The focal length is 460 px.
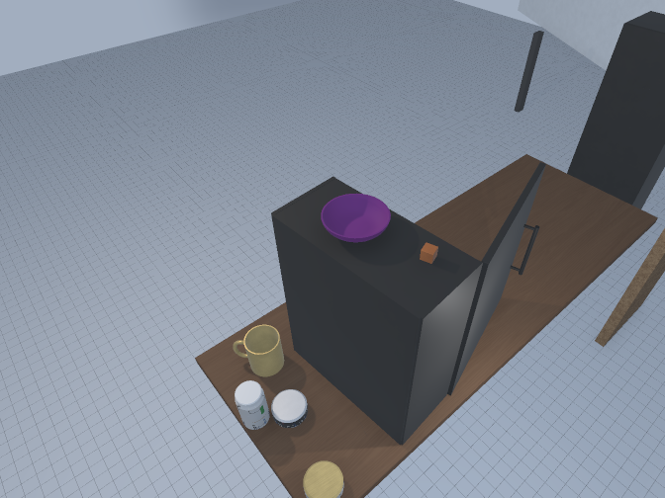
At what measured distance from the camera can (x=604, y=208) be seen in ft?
5.32

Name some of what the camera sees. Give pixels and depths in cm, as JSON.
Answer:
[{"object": "mug", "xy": [260, 344], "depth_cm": 123.4}, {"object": "jar", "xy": [251, 404], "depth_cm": 101.4}, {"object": "can", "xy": [289, 408], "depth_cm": 109.2}, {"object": "bowl", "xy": [355, 217], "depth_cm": 89.8}]

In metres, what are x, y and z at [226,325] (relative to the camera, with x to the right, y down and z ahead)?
(-0.491, 0.355, 2.165)

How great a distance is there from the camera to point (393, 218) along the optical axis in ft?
2.94

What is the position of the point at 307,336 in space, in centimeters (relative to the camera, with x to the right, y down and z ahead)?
(-6.0, 21.2, 112.3)

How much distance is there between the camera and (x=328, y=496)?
95.0 cm

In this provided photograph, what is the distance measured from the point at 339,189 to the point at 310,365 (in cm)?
49.9

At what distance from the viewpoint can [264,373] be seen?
3.887 ft

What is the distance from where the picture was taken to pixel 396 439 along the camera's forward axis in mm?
1050

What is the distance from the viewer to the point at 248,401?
101.6cm

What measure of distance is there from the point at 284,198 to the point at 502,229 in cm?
208.8

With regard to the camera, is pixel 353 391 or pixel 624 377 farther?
pixel 624 377

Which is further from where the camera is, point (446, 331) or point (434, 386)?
point (434, 386)

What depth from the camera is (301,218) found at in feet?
2.98

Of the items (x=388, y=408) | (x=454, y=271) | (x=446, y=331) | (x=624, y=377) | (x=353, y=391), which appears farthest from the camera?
(x=624, y=377)

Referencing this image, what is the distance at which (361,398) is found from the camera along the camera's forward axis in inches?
42.34

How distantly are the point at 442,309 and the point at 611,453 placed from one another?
4.587ft

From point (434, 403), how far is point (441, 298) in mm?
443
